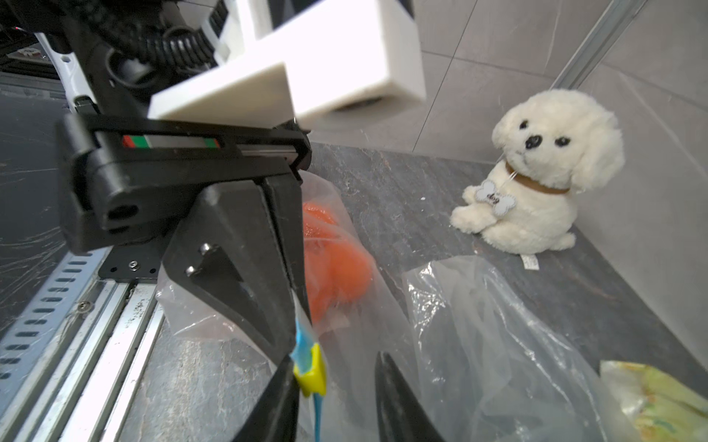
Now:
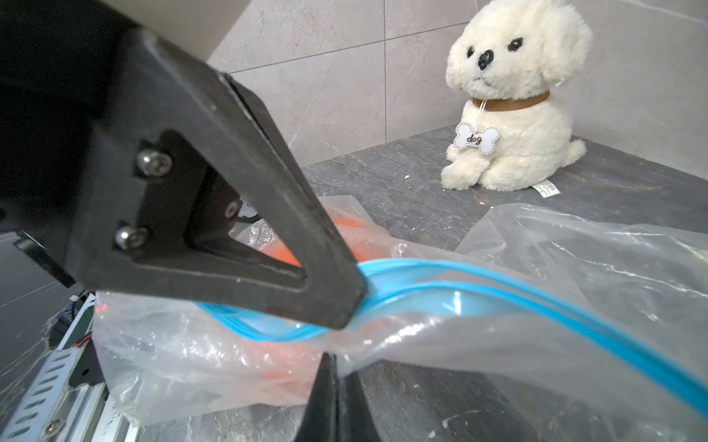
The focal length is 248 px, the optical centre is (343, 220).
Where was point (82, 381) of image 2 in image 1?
[110, 276]
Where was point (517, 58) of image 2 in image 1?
[558, 154]
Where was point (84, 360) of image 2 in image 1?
[113, 259]
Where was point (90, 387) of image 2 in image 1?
[116, 283]
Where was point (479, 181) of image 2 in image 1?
[481, 232]
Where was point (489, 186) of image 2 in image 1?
[487, 239]
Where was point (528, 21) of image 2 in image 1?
[581, 128]
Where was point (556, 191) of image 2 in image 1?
[537, 267]
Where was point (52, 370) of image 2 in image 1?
[81, 256]
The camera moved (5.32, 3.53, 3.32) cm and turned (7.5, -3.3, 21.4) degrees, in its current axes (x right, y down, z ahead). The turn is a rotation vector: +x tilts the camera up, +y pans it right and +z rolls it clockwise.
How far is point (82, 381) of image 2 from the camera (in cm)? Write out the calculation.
Same point in image 1: (110, 276)
Lens distortion: small, but non-square pixels can throw off triangulation
Estimated depth: about 23.7 cm
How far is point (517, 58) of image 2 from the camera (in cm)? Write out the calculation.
Same point in image 1: (558, 154)
Lens distortion: small, but non-square pixels can throw off triangulation
Estimated depth: about 27.4 cm
